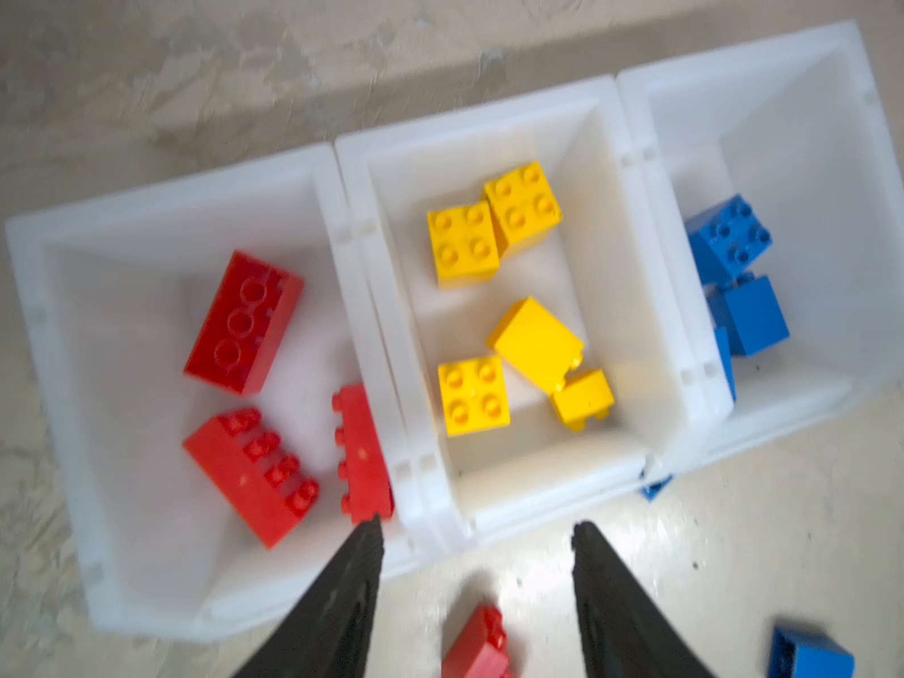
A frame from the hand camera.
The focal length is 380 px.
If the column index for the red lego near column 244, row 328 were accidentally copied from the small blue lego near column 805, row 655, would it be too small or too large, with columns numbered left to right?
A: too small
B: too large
B
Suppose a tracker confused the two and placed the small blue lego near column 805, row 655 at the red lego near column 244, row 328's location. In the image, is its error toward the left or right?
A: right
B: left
B
